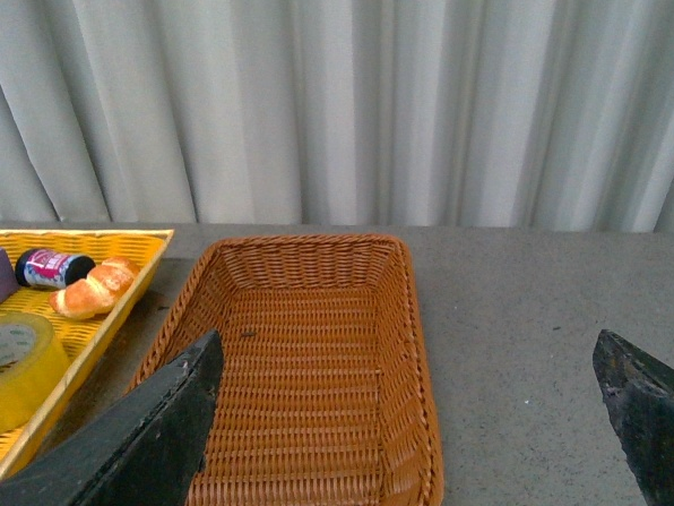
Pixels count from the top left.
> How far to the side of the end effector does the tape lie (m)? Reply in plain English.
Looks like 0.292 m left.
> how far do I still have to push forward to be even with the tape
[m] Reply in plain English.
0.205 m more.
